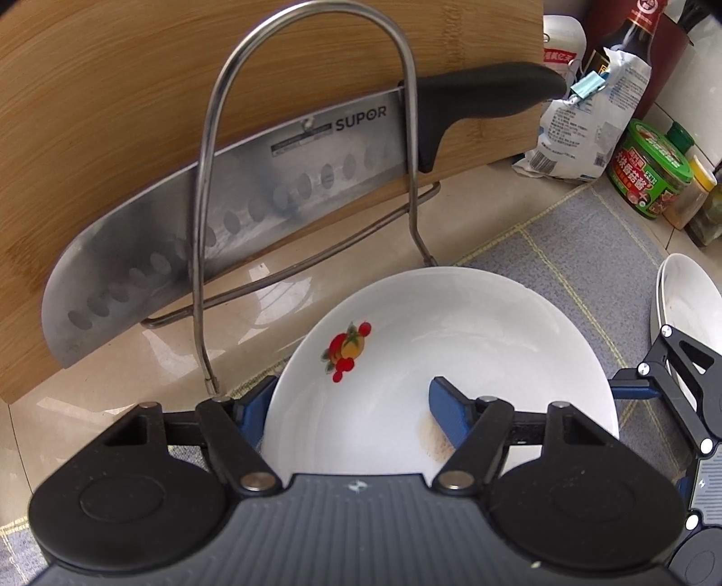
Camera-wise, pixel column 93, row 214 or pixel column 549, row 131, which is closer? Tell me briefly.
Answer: Going with pixel column 93, row 214.
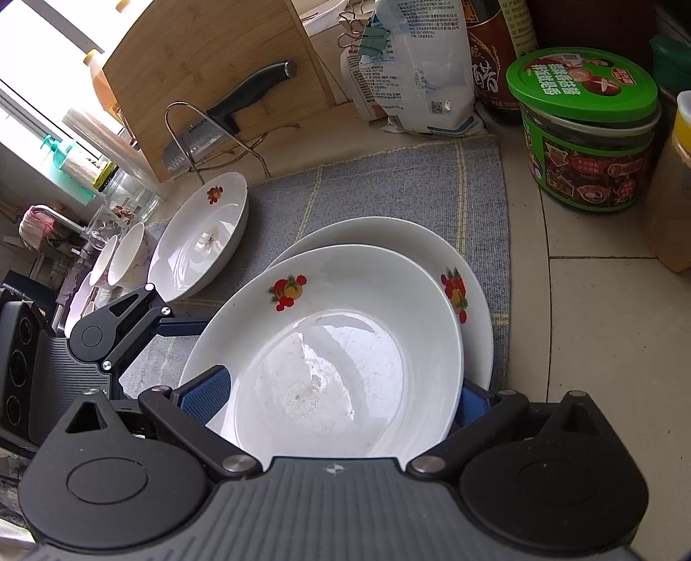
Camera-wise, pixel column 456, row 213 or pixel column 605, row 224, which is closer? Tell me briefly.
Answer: Going with pixel column 605, row 224.
